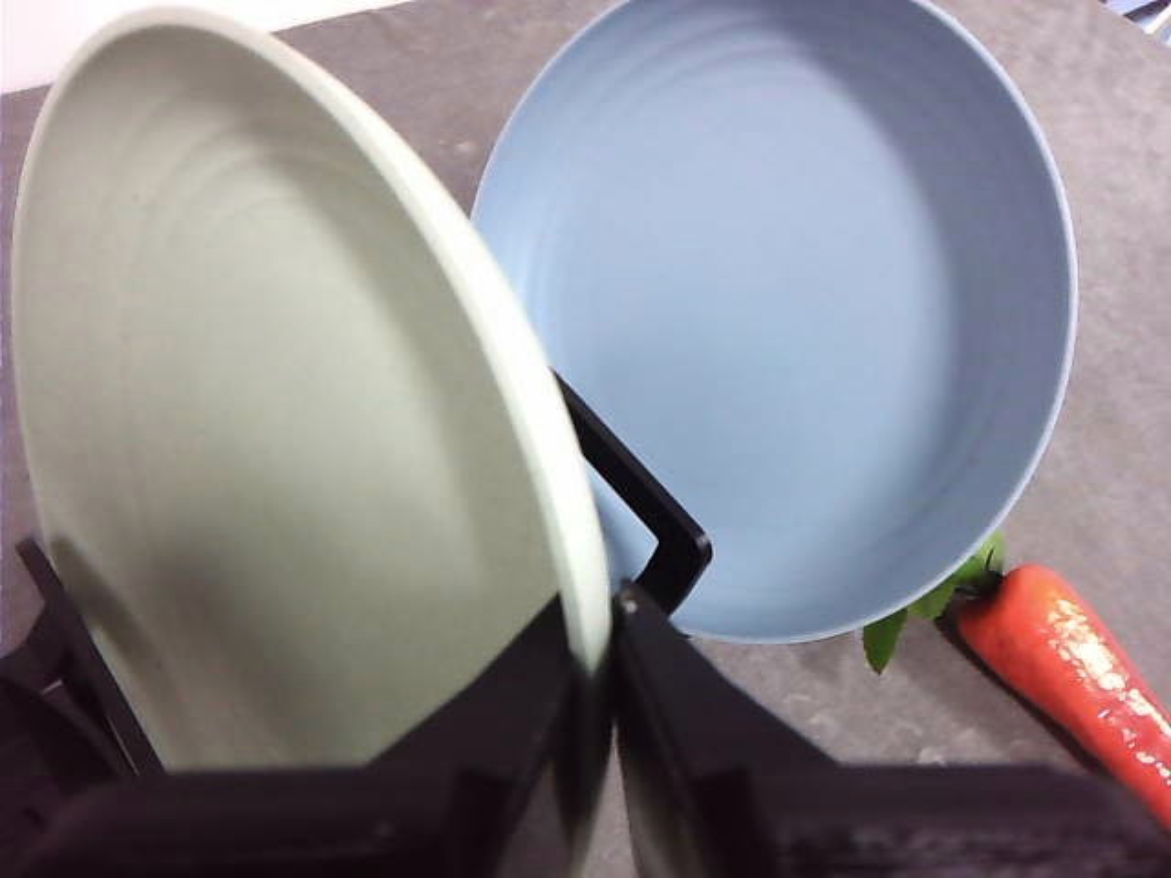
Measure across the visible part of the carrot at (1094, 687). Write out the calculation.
True size ≈ 3.3 cm
Endpoints: (1060, 722), (1126, 656)
Size in the image = √((1126 - 1060)² + (722 - 656)²) = 93 px
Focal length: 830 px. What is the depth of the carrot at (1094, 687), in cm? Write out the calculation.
Distance from the camera = focal length · true size / size in the image = 830 · 3.3 / 93 = 29.5 cm
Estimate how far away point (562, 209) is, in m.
0.31
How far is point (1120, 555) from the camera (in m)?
0.36
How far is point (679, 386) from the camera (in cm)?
28.9
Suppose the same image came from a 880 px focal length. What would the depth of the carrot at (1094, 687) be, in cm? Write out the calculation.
Distance from the camera = focal length · true size / size in the image = 880 · 3.3 / 93 = 31.2 cm
